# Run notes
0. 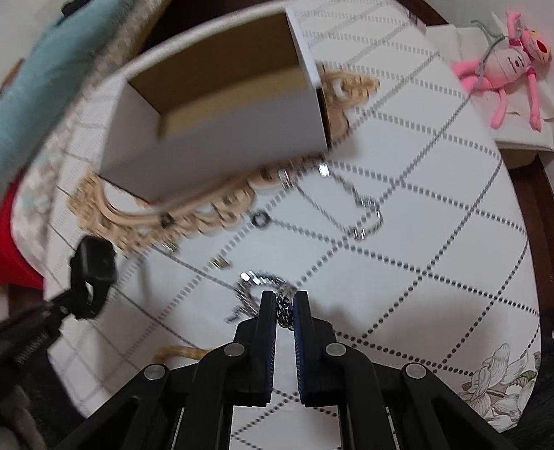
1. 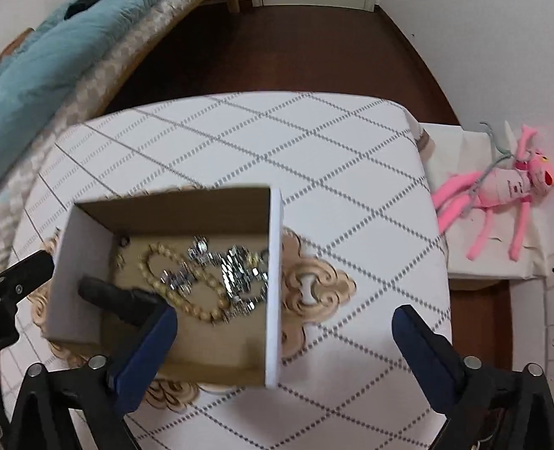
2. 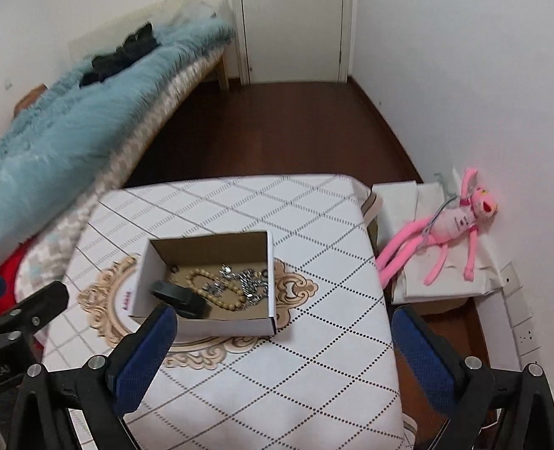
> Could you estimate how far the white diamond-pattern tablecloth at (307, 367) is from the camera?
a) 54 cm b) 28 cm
b)
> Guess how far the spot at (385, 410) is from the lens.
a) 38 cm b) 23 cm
b)
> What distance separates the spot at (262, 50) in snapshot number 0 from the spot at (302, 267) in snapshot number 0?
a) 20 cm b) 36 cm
a)
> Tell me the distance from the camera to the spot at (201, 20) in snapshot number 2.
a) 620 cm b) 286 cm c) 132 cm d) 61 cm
c)
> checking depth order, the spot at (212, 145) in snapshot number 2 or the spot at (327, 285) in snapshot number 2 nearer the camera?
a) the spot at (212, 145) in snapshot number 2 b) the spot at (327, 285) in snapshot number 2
b)
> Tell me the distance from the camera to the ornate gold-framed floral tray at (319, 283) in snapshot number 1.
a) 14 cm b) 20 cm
b)
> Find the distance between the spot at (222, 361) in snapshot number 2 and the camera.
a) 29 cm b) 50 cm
a)
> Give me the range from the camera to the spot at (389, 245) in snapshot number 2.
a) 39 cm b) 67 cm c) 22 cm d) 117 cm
b)
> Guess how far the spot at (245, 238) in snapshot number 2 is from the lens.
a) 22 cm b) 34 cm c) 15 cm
b)
